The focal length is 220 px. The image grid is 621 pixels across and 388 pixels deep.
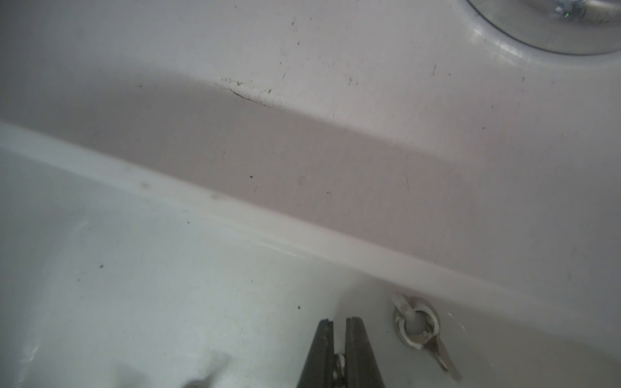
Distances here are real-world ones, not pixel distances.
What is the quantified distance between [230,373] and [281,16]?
0.565 ft

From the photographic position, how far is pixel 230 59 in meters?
0.118

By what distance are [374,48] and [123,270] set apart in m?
0.166

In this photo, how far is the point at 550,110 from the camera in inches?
4.49

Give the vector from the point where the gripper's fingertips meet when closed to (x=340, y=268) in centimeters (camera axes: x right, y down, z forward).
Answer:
(0.7, -1.9, 1.2)

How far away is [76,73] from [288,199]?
0.134 meters

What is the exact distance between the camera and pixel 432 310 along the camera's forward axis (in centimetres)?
10.3

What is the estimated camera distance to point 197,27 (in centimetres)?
12.0

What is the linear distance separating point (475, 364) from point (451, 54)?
146mm

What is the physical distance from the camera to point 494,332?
104 mm

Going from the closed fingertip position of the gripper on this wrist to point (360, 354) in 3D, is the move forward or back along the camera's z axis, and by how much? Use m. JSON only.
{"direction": "back", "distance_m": 0.028}

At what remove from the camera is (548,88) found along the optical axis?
0.376 feet

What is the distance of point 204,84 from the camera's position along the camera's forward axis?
117mm

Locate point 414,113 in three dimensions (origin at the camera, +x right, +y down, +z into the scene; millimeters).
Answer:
(51, -42, 114)

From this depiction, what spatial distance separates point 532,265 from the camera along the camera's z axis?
0.349ft

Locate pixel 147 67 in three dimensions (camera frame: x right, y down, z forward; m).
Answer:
(-0.092, -0.067, 0.118)

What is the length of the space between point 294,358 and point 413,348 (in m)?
0.056

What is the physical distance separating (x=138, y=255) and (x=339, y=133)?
11.5 centimetres

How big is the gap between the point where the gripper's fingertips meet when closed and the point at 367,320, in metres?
0.021

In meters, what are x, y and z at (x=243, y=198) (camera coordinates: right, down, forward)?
(-0.037, 0.000, 0.110)

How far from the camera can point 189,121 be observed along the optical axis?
11.5 cm

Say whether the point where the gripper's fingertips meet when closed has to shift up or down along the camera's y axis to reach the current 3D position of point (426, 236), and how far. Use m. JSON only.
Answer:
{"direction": "up", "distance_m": 0.033}
